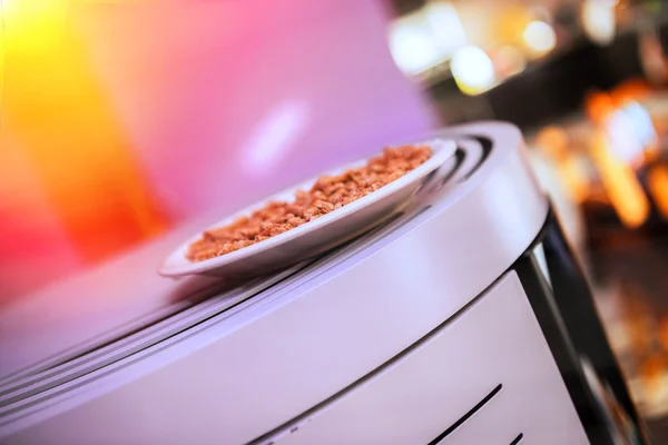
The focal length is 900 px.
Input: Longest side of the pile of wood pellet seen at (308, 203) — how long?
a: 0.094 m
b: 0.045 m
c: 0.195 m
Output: c
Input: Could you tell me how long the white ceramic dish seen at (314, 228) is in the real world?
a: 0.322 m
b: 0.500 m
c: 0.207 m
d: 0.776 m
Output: c
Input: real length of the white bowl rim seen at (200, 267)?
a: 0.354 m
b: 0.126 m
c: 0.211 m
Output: c
